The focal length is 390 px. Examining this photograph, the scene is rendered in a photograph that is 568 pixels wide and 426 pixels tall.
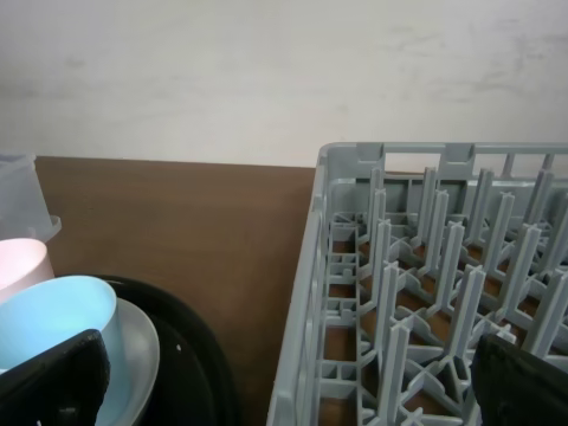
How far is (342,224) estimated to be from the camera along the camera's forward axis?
17.65 inches

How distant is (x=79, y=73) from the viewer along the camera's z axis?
0.652 m

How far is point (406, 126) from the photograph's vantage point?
1.870ft

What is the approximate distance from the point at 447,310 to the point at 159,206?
1.300 ft

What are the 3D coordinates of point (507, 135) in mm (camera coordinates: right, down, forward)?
(320, -111, 544)

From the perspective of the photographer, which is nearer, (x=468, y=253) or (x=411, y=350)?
(x=411, y=350)

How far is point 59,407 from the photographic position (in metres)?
0.078

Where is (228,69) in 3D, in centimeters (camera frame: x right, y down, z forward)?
(-8.5, -22.1, 59.0)

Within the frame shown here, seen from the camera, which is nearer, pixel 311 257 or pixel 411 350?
pixel 311 257

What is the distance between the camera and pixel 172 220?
50.9cm

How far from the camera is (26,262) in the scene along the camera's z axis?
0.966 ft

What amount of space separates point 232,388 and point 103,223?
342 millimetres

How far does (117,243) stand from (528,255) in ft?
1.401

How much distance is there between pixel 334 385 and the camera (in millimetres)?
262

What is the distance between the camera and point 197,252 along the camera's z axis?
0.441m

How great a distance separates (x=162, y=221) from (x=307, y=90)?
0.936 ft

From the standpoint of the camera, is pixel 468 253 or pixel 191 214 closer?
pixel 468 253
